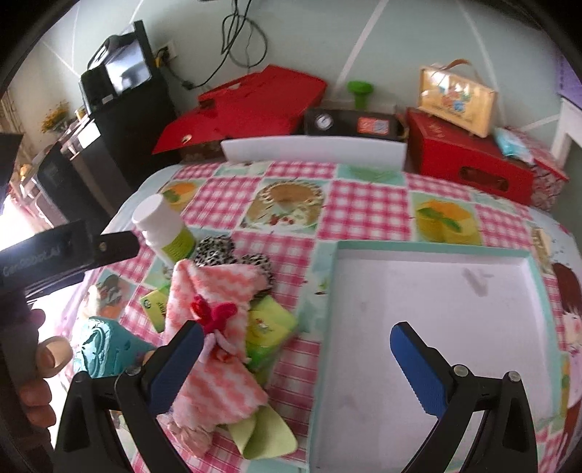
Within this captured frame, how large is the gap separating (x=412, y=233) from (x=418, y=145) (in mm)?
268

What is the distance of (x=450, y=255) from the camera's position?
21.9 cm

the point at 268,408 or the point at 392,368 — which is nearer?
the point at 268,408

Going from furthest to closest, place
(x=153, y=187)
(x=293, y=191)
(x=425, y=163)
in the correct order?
(x=153, y=187), (x=425, y=163), (x=293, y=191)

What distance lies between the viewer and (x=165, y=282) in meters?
0.281

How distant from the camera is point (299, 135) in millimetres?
404

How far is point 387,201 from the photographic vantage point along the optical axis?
0.995 ft

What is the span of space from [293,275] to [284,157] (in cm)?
30.2

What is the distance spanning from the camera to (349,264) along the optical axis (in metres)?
0.247

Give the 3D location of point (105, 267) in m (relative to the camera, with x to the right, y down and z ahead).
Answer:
(-0.356, 0.021, 0.308)

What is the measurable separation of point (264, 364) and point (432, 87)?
660mm

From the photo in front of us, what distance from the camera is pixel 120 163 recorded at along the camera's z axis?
0.508 m

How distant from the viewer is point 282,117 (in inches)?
15.14

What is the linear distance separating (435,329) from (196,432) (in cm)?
25.0

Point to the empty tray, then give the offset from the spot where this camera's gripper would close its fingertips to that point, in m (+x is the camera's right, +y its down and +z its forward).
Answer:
(437, 328), offset (0.144, 0.036, 0.058)

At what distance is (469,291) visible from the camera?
200mm

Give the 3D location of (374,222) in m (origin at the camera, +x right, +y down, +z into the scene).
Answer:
(0.107, -0.045, 0.284)

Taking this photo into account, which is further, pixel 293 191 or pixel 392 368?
pixel 293 191
